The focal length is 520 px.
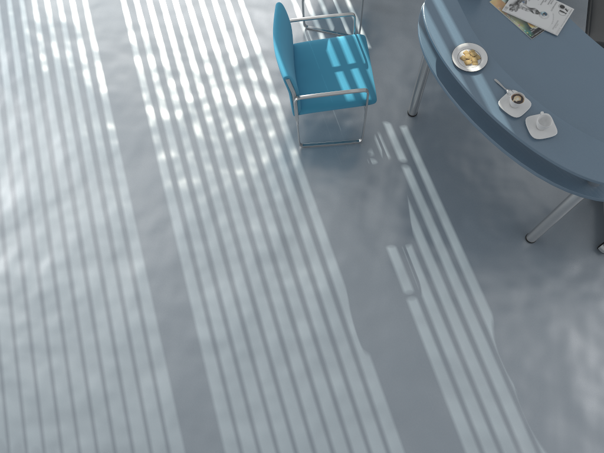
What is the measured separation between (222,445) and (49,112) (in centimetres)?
239

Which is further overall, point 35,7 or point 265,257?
point 35,7

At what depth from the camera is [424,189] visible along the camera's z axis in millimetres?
3148

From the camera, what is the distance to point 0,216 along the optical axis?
126 inches

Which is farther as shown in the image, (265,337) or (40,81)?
(40,81)

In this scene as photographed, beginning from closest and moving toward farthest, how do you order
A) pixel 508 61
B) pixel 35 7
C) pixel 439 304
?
pixel 508 61 → pixel 439 304 → pixel 35 7

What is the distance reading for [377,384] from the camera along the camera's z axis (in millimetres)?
2762

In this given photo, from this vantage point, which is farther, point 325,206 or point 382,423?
point 325,206

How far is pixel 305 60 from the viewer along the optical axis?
9.98ft

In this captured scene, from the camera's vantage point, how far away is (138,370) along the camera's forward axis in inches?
112

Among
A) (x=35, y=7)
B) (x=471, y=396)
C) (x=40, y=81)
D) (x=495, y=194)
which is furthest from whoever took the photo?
(x=35, y=7)

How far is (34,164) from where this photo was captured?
10.9 ft

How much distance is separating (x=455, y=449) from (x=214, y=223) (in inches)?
70.8

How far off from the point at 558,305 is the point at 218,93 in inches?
95.6

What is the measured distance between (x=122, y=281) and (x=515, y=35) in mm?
2481

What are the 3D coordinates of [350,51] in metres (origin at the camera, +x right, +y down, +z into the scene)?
(0.28, -1.01, 3.03)

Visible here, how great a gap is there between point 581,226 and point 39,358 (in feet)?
10.3

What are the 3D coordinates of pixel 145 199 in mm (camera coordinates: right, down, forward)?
(-955, -164, 3203)

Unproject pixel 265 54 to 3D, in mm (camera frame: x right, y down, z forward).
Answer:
(-250, -1167, 3551)

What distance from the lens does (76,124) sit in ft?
11.2

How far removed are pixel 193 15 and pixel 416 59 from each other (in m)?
1.59

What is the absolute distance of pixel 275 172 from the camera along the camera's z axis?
127 inches

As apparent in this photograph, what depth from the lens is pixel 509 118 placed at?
227cm
